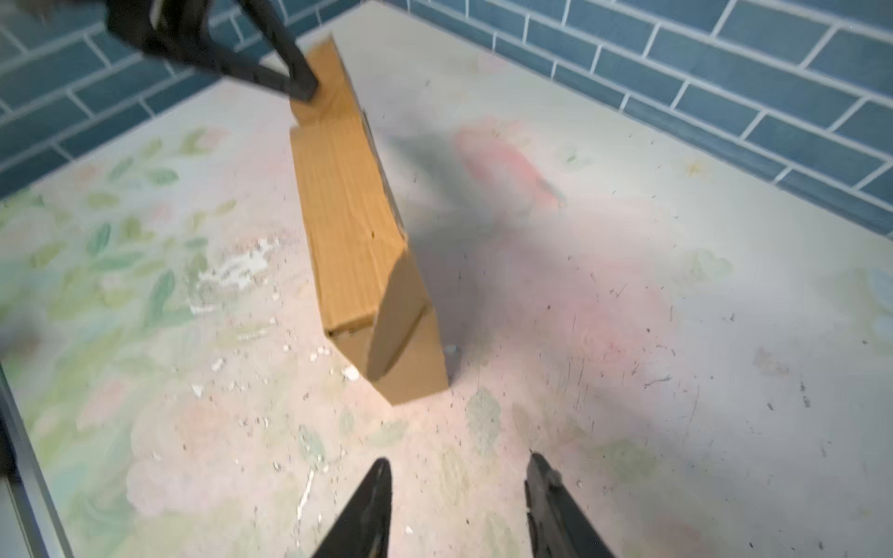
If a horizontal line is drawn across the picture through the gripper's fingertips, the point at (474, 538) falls below it.
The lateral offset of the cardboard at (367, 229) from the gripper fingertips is 4.3 cm left.
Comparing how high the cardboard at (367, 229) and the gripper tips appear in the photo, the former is higher.
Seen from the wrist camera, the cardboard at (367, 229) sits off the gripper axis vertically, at 4.1 cm up.
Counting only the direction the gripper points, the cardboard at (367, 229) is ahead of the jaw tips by 9.8 cm.
